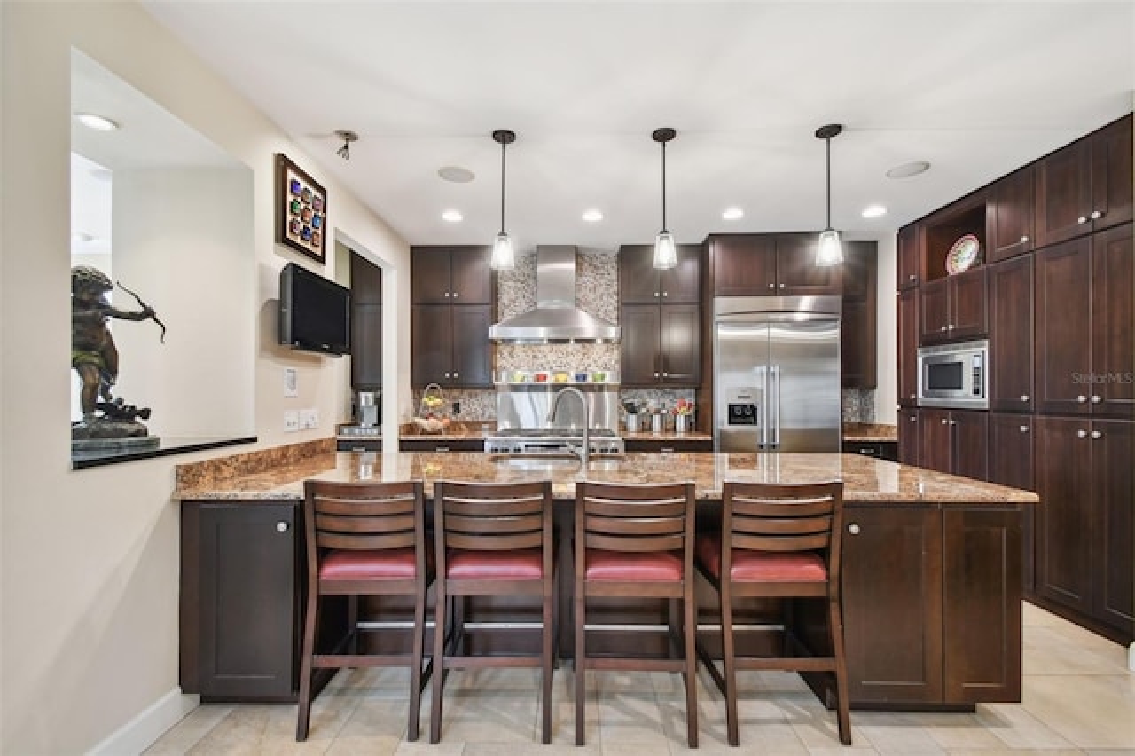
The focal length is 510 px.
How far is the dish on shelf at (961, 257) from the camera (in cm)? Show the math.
Endpoints: (963, 235), (963, 272)
Real size ≈ 26.8 cm
Apparent size = 272 - 235 = 37 px
Depth = focal length × real size / apparent size = 510 × 26.8 / 37 = 369.4 cm
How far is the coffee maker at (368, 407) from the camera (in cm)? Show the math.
Endpoints: (368, 390), (368, 427)
Real size ≈ 35.0 cm
Apparent size = 427 - 390 = 37 px
Depth = focal length × real size / apparent size = 510 × 35.0 / 37 = 482.4 cm
